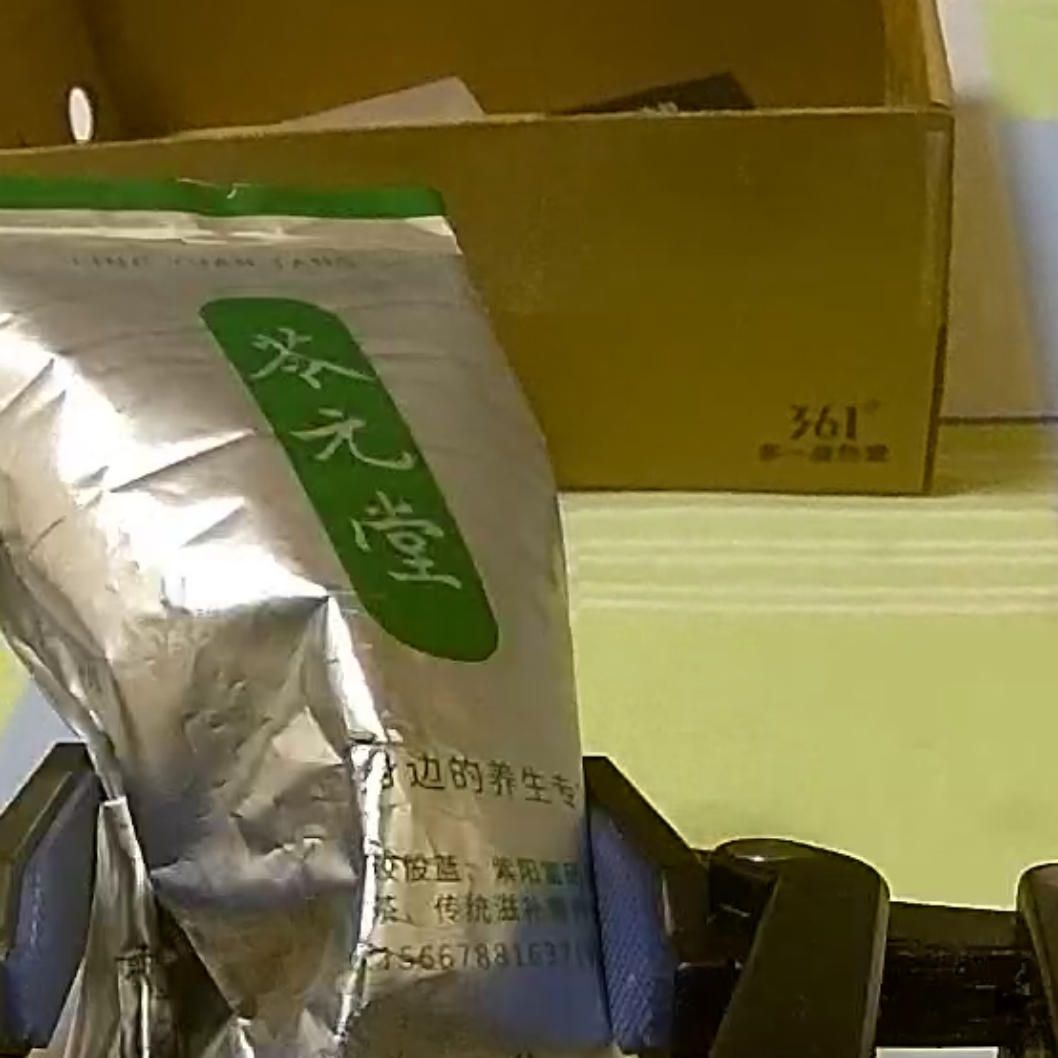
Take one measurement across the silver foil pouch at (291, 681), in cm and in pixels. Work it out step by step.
Real size ≈ 4.7 cm
Edge pixels: (71, 721), (567, 633)
Apparent size = √((567 − 71)² + (721 − 633)²) = 504 px
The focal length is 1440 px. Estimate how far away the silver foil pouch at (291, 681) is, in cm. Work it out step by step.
Distance from the camera = focal length × real size ÷ apparent size = 1440 × 4.7 ÷ 504 = 13.4 cm
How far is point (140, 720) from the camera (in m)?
0.12
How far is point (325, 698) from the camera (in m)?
0.12
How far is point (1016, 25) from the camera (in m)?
0.56
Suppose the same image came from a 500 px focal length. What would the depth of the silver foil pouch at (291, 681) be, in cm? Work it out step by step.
Distance from the camera = focal length × real size ÷ apparent size = 500 × 4.7 ÷ 504 = 4.7 cm
